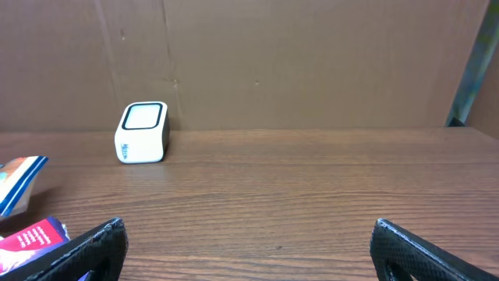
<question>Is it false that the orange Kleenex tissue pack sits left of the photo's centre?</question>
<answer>No.</answer>
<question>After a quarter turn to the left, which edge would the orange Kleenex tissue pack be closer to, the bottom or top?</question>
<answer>Bottom.</answer>
